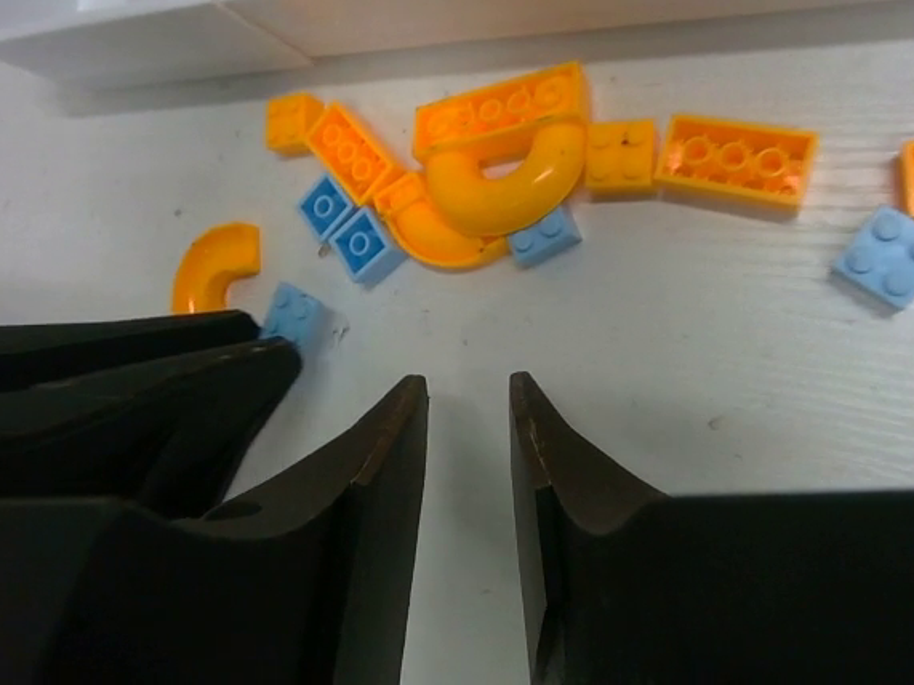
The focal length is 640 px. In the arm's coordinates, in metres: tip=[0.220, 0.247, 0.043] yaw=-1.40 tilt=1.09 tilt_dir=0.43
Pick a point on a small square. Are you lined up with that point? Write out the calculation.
Small square: pixel (893, 253)
Where the gripper would land if lowered straight down: (508, 389)
Error right in the image ≈ 0.090 m
Error up in the image ≈ 0.025 m
Image right, in the arm's axes = (cos(yaw), sin(yaw)) = (cos(-1.40), sin(-1.40)) = (0.170, -0.985)
Image up, in the arm's axes = (-sin(yaw), cos(yaw)) = (0.985, 0.170)
Move = error right × image right + error up × image up = 0.090 × (0.170, -0.985) + 0.025 × (0.985, 0.170) = (0.040, -0.084) m
Goal = tip + move = (0.220, 0.247) + (0.040, -0.084) = (0.260, 0.163) m
Length of the move = √(0.040² + (-0.084)²) = 0.093 m
Lined up (within 0.02 m)? 0.093 ≥ 0.02, so no
